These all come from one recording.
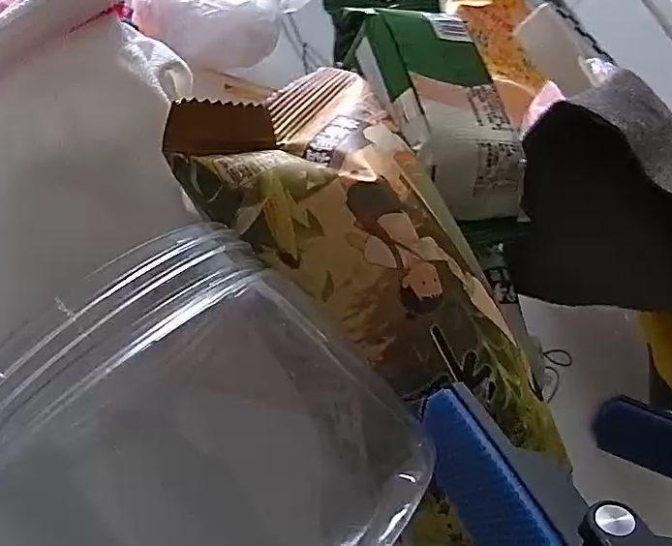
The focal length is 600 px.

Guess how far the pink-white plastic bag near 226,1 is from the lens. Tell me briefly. Maybe 0.172 meters.
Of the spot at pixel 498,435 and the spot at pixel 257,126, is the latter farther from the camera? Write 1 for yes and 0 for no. 1
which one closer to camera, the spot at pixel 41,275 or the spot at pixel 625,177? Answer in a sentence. The spot at pixel 41,275 is closer.
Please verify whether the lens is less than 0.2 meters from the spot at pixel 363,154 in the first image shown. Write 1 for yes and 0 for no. 1
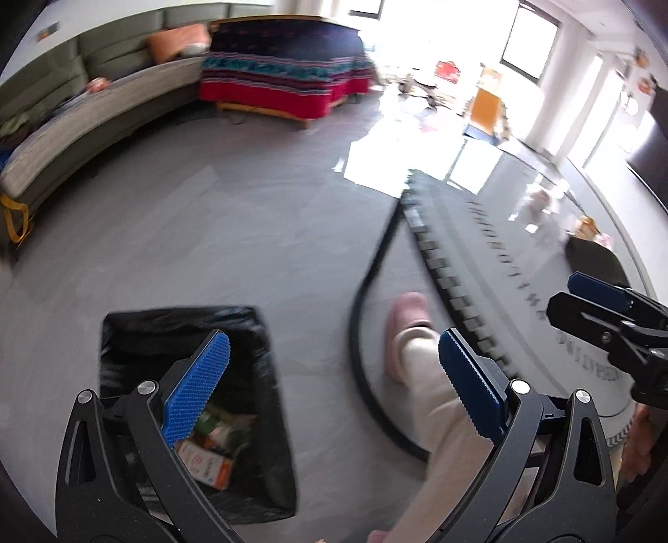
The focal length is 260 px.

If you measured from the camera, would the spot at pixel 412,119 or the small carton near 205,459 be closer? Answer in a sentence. That's the small carton near 205,459.
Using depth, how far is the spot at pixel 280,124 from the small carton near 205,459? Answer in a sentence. They're about 1.589 meters apart.
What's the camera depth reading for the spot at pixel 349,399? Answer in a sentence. The camera is 0.546 meters from the spot at pixel 349,399.
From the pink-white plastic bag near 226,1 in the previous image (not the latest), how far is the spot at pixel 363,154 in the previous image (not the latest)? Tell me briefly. roughly 0.081 meters
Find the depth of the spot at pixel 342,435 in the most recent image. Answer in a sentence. The camera is 0.490 meters from the spot at pixel 342,435 in the most recent image.
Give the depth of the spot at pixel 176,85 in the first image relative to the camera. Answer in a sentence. I'd estimate 0.118 meters.
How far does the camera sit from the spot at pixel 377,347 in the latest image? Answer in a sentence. It's about 0.633 meters away.
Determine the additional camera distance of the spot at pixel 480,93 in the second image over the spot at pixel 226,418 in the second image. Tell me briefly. Something like 1.592 meters.
